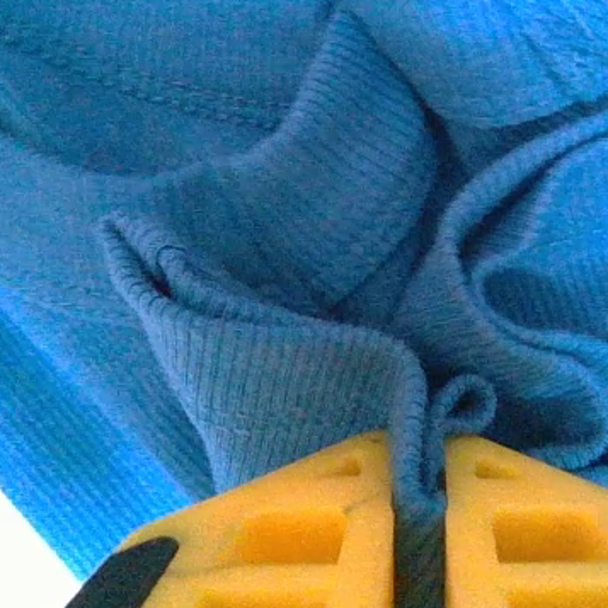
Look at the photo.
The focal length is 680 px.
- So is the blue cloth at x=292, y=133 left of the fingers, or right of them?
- left
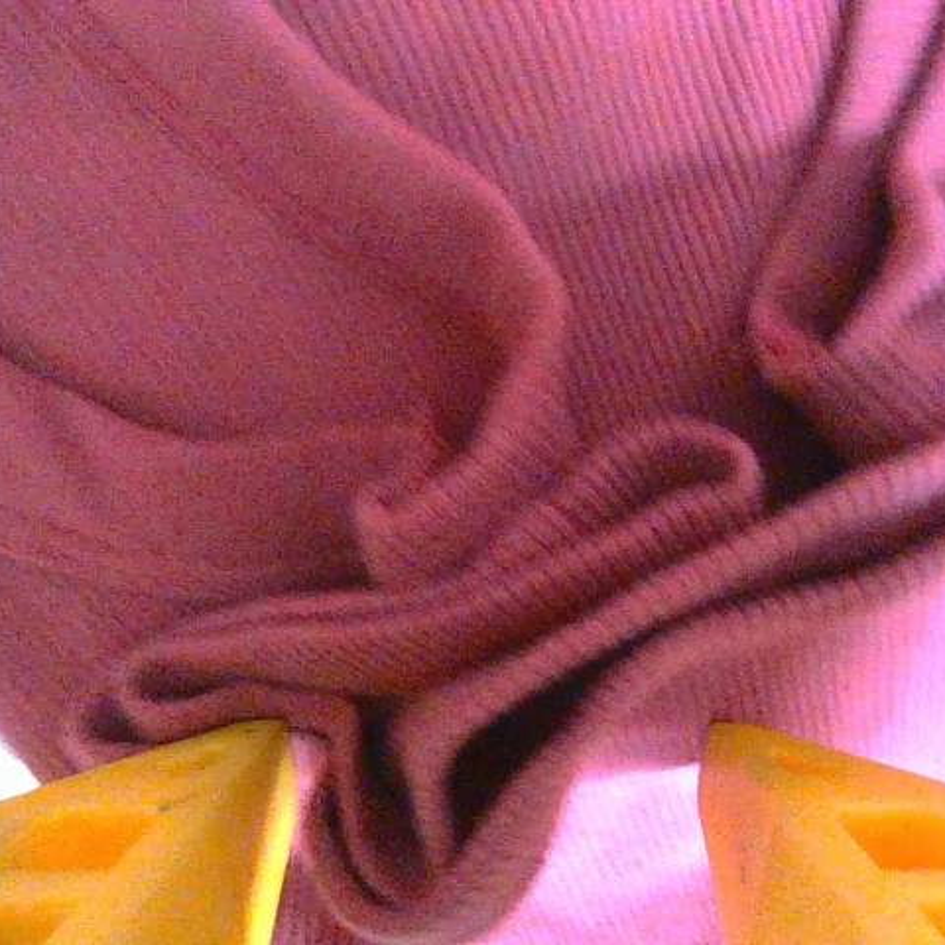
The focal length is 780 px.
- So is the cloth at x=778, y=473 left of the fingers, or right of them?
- right
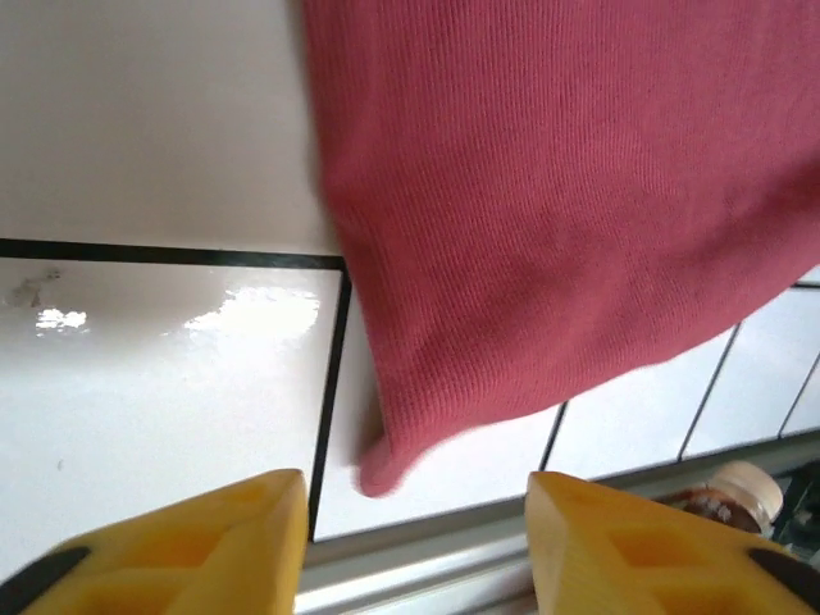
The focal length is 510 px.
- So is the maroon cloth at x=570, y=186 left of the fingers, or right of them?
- right
